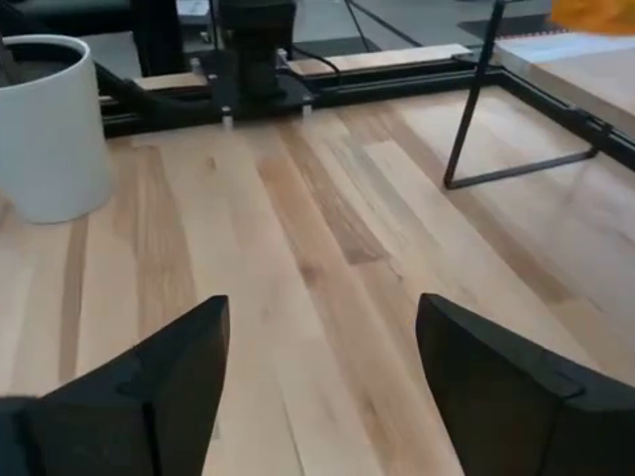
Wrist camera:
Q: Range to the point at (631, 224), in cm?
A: Roughly 43.5 centimetres.
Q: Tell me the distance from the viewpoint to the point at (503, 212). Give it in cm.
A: It's 44.0 centimetres away.
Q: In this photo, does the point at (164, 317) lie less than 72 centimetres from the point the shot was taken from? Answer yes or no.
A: Yes.
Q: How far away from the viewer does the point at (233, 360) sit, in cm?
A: 29.8 centimetres.
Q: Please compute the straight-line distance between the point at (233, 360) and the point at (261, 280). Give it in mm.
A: approx 78 millimetres
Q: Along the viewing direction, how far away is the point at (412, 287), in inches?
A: That's 14.1 inches.
